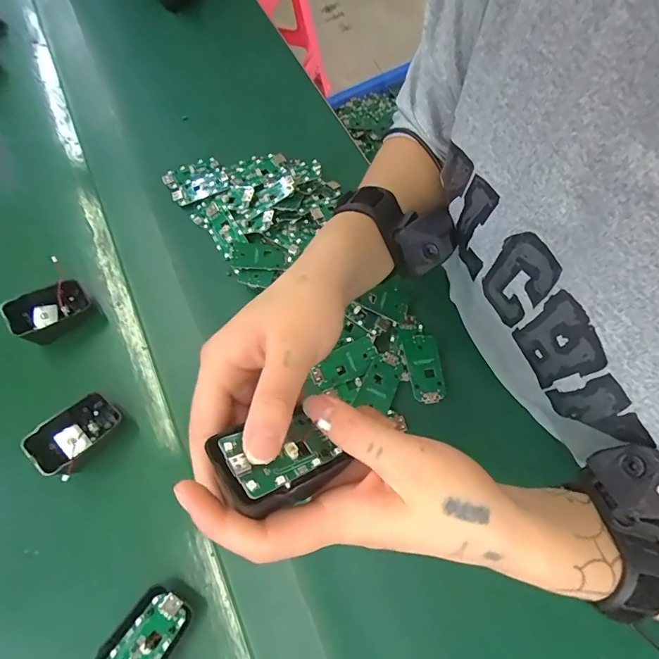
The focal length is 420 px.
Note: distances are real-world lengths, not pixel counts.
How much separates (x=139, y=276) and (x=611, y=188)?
38.8cm

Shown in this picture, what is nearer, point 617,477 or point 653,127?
point 653,127

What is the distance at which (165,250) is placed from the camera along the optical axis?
0.431 metres

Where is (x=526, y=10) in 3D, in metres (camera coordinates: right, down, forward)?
(0.091, -0.146, 0.192)

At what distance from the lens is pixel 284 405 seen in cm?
19.2

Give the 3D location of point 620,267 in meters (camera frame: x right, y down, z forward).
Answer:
(0.129, -0.028, 0.185)

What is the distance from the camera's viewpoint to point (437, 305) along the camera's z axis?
404 millimetres

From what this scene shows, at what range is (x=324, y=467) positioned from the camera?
7.87 inches

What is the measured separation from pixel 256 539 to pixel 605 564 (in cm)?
17.0

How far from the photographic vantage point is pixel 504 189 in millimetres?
231

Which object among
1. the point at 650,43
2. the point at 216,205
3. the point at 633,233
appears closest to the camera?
the point at 650,43

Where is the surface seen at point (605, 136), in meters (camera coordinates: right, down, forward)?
(0.117, -0.082, 0.177)

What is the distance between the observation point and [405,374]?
383 mm

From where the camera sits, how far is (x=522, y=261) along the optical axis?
0.794ft

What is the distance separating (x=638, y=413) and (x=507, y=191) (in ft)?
0.433

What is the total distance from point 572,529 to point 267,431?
157 mm

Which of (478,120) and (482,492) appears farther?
(478,120)

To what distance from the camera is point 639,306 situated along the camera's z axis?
0.620 feet

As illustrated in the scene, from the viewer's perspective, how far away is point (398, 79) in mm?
925

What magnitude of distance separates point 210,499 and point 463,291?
0.801ft

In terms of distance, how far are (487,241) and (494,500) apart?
15.1cm

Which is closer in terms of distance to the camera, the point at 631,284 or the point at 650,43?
the point at 650,43

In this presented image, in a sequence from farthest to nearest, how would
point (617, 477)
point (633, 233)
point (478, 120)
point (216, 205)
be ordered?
point (216, 205)
point (478, 120)
point (617, 477)
point (633, 233)
